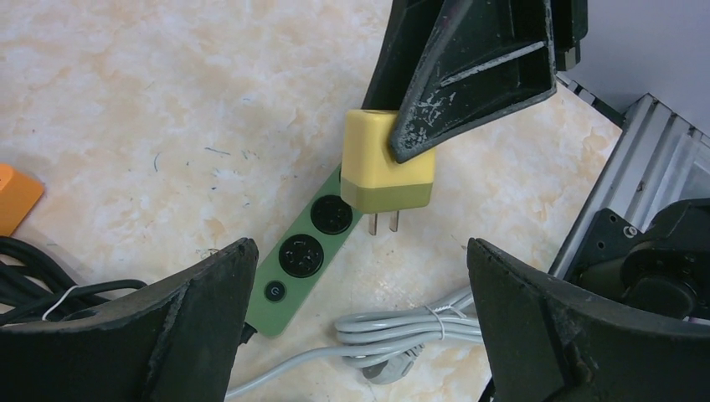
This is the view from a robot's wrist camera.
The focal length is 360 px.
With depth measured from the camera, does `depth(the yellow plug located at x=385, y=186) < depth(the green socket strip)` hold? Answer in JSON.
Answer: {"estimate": "yes"}
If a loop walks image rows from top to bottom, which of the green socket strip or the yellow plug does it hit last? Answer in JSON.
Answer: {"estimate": "the green socket strip"}
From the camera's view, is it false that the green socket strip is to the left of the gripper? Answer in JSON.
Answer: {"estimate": "no"}
